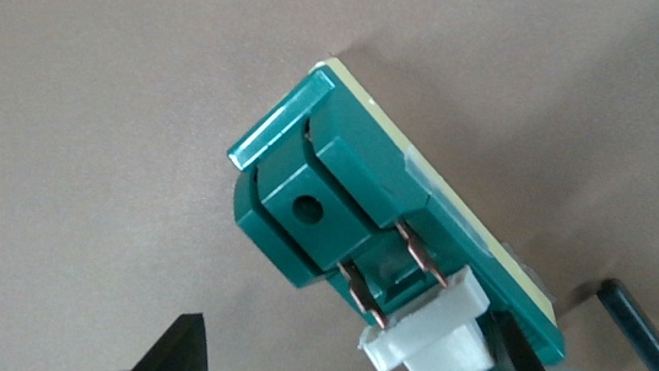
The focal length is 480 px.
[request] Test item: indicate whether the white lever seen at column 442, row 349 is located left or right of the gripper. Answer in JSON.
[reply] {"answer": "right"}
